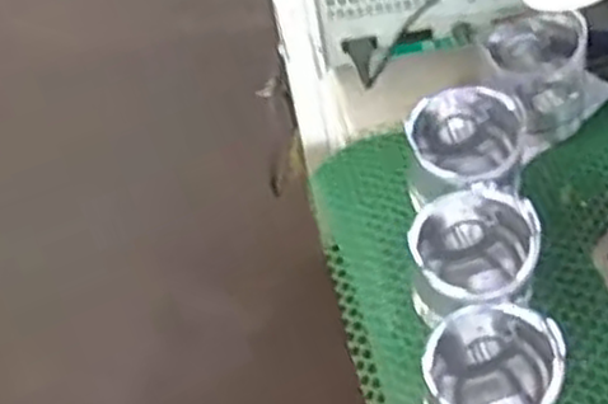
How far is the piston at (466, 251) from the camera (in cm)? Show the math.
Edge pixels: (439, 197), (439, 323)
Real span ≈ 9.3 cm
Span in the image = 323 − 197 = 126 px
Focal length ≈ 920 px
Distance from the camera = focal length × real span ÷ span in the image = 920 × 9.3 ÷ 126 = 67.9 cm
